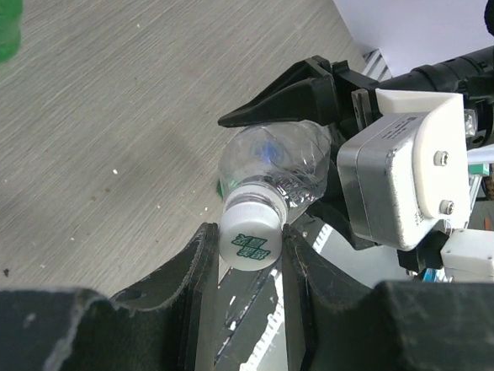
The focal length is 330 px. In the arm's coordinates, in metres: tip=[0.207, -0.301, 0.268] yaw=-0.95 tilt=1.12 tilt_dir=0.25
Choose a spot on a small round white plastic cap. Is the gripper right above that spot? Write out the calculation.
Small round white plastic cap: pixel (250, 225)
Spot straight below the gripper: (107, 228)
Error right in the picture ≈ -0.010 m (measured parallel to the ground, though from here the point appears right of the landing spot)
Error up in the picture ≈ 0.002 m
Picture right, in the arm's axes = (cos(yaw), sin(yaw)) = (cos(-0.95), sin(-0.95)) = (0.582, -0.813)
Picture up, in the arm's axes = (-sin(yaw), cos(yaw)) = (0.813, 0.582)
Move = error right * picture right + error up * picture up = -0.010 * (0.582, -0.813) + 0.002 * (0.813, 0.582) = (-0.004, 0.009) m
Goal = tip + move = (0.207, -0.301) + (-0.004, 0.009) = (0.203, -0.292) m
Distance to move = sqrt((-0.004)^2 + 0.009^2) = 0.010 m
Lined up (within 0.02 m)? 0.010 < 0.02, so yes
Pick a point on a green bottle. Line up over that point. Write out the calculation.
Green bottle: pixel (5, 2)
Spot straight below the gripper: (107, 228)
Error right in the picture ≈ -0.098 m
Error up in the picture ≈ 0.149 m
Picture right, in the arm's axes = (cos(yaw), sin(yaw)) = (cos(-0.95), sin(-0.95)) = (0.582, -0.813)
Picture up, in the arm's axes = (-sin(yaw), cos(yaw)) = (0.813, 0.582)
Move = error right * picture right + error up * picture up = -0.098 * (0.582, -0.813) + 0.149 * (0.813, 0.582) = (0.064, 0.166) m
Goal = tip + move = (0.207, -0.301) + (0.064, 0.166) = (0.271, -0.135) m
Distance to move = sqrt(0.064^2 + 0.166^2) = 0.178 m
Lined up already (within 0.02 m)? 0.178 >= 0.02, so no
